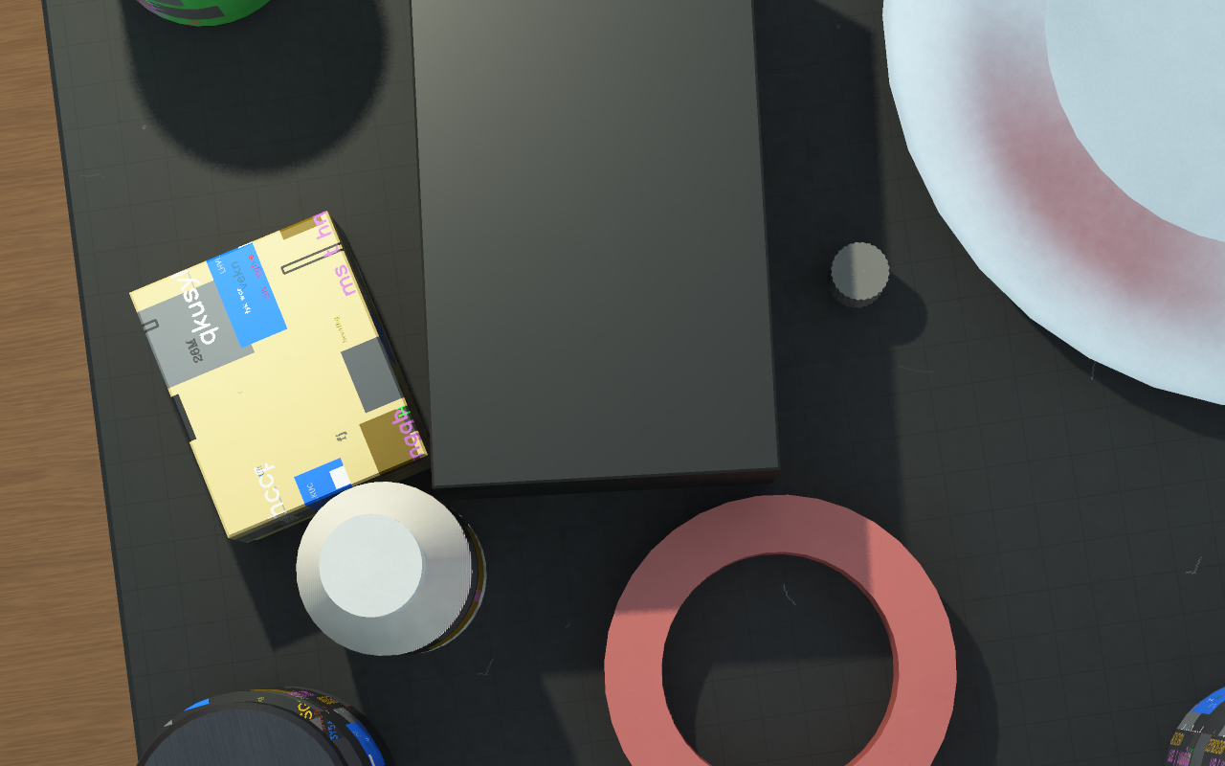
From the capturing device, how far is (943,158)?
967 mm

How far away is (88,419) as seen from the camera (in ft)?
5.799

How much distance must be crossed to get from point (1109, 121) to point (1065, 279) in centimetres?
5.8

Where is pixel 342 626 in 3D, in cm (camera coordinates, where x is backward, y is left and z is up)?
(-88.7, 8.1, -7.3)

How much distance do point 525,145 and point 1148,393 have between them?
0.227 meters

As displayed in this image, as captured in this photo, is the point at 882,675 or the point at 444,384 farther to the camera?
the point at 882,675

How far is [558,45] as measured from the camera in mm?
916

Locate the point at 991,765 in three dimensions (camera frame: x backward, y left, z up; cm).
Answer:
(-97.0, -12.4, -12.5)

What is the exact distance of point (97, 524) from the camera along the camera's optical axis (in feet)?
5.781

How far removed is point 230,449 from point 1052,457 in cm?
26.9

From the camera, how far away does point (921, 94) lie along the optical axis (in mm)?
969

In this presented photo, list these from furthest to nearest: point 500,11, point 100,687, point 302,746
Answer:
point 100,687
point 500,11
point 302,746

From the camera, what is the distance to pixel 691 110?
2.997ft

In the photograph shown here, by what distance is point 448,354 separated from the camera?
90.9 centimetres

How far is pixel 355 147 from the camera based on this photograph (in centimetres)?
99.2

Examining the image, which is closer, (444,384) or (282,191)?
(444,384)

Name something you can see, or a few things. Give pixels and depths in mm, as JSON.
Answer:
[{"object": "cap", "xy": [857, 275], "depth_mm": 962}]

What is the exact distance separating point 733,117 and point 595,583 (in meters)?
0.167
